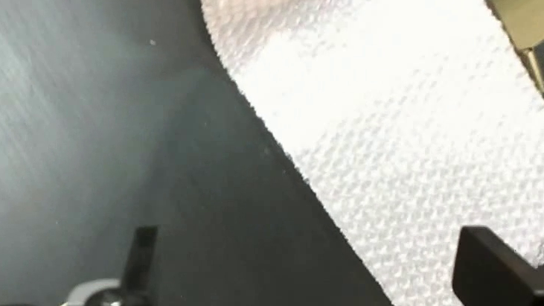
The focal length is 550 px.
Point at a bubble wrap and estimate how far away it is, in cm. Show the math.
Position in the image: (392, 130)
Endpoints: (288, 154), (505, 33)
Apparent span = sqrt((505 - 288)**2 + (154 - 33)**2) = 248 px
Physical span ~ 20.6 cm
Distance from the camera = focal length * physical span / apparent span = 550 * 20.6 / 248 = 45.7 cm
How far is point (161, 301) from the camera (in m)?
0.415
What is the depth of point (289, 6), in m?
0.410
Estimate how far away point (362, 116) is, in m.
0.430
